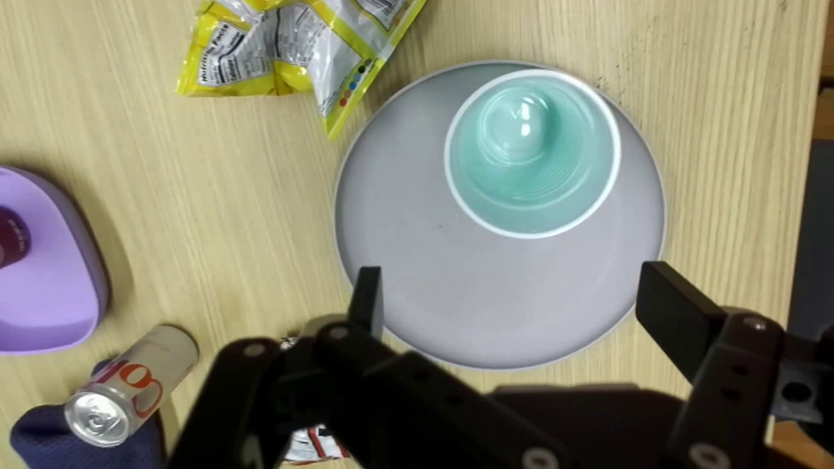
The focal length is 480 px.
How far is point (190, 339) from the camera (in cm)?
47.0
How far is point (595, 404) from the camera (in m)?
0.094
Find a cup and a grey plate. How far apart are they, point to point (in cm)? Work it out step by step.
Cup: pixel (531, 153), depth ≈ 37.2 cm
Grey plate: pixel (417, 228), depth ≈ 40.3 cm
Difference in the image plane ≈ 10.7 cm
Depth difference = 40.3 - 37.2 = 3.1 cm
Distance = √(difference in the image plane² + depth difference²) = √(10.7² + 3.1²) = 11.1 cm
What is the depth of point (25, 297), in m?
0.474
